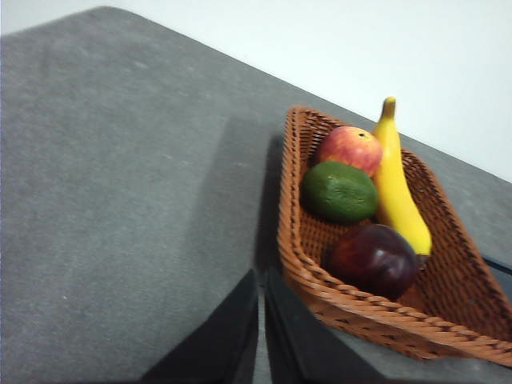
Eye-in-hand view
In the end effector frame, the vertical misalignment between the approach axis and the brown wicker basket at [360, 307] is 2.8 in down.
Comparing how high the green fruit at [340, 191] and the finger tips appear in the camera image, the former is higher.
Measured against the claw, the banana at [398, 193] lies right.
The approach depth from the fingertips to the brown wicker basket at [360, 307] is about 3.0 in.
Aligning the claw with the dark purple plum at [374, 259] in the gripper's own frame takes 3.1 in right and 2.6 in down.
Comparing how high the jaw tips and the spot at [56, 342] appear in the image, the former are higher.
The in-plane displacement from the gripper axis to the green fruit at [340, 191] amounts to 2.8 in right and 1.8 in down.
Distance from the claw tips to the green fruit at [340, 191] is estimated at 8.9 in.
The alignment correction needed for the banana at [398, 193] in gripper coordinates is 5.7 in right and 2.6 in down.
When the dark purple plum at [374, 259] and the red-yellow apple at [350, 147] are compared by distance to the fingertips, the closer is the dark purple plum.
